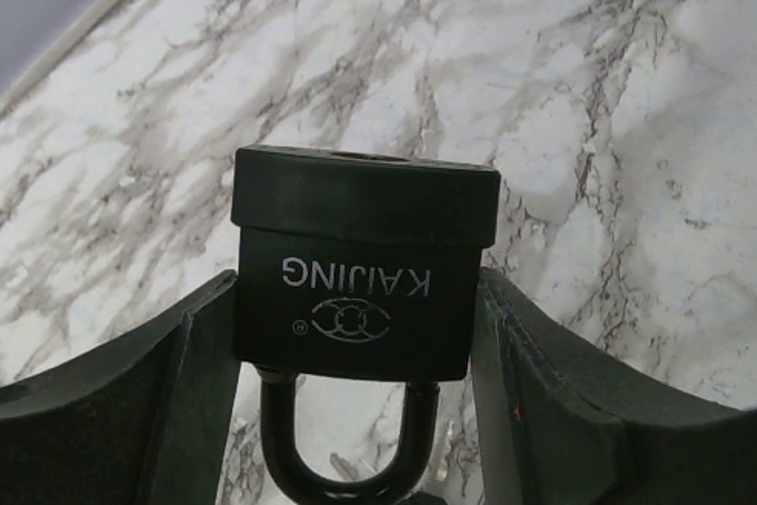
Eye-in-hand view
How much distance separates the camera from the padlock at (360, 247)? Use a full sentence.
In camera coordinates, the padlock at (360, 247) has a depth of 12.3 cm.

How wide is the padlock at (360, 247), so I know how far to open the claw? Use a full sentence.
The padlock at (360, 247) is approximately 5.1 cm in width.

